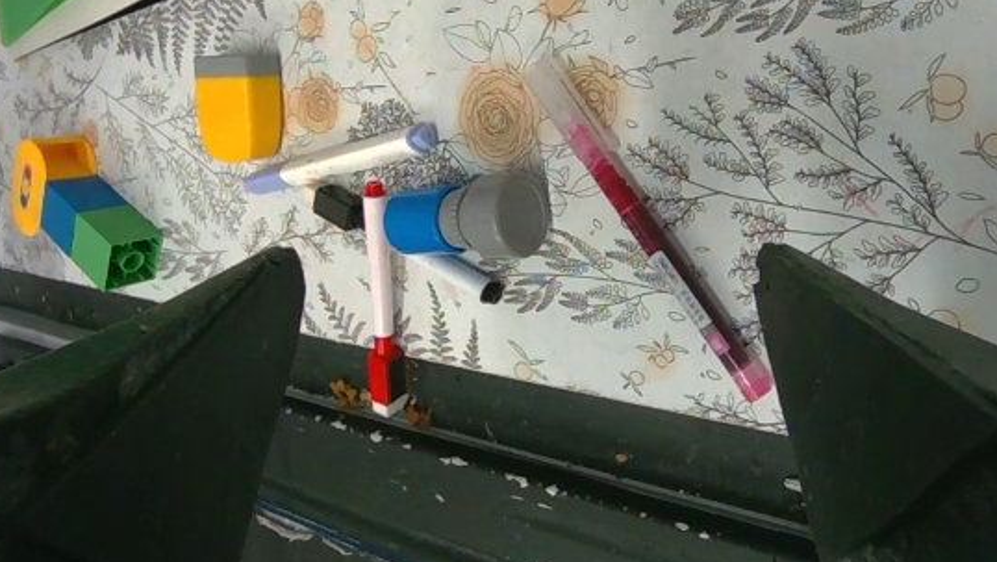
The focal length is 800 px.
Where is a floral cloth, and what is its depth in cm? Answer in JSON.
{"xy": [931, 34], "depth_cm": 23.1}
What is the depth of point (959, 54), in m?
0.23
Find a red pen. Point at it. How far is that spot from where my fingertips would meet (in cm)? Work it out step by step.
Where the fingertips would meet: pixel (527, 263), depth ≈ 14.9 cm
Red pen: pixel (580, 128), depth ≈ 29.2 cm
Forward = object depth - fingertip depth = 29.2 - 14.9 = 14.3 cm
Right of the fingertips ≈ 1.9 cm
Down from the fingertips ≈ -3.1 cm
Total distance = √(forward² + right² + down²) = √(14.3² + 1.9² + (-3.1)²) = 14.8 cm
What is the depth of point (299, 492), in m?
0.42
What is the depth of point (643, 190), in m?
0.29
